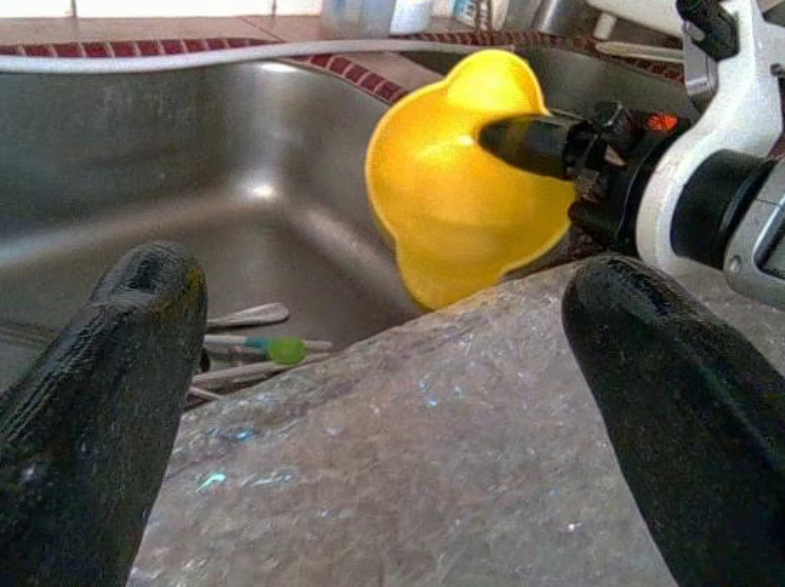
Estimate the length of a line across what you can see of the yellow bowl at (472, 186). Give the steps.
Actual span ≈ 10.8 cm
Opposite edges: (428, 86), (509, 270)
Span in pixels = √((509 - 428)² + (270 - 86)²) = 201 px
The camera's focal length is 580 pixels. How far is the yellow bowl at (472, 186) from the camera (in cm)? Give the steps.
Depth = focal length · actual span / span in pixels = 580 · 10.8 / 201 = 31.2 cm
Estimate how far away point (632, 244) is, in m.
0.245
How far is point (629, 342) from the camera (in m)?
0.083
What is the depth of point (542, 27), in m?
0.780
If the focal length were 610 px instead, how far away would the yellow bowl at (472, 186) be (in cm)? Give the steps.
Depth = focal length · actual span / span in pixels = 610 · 10.8 / 201 = 32.8 cm
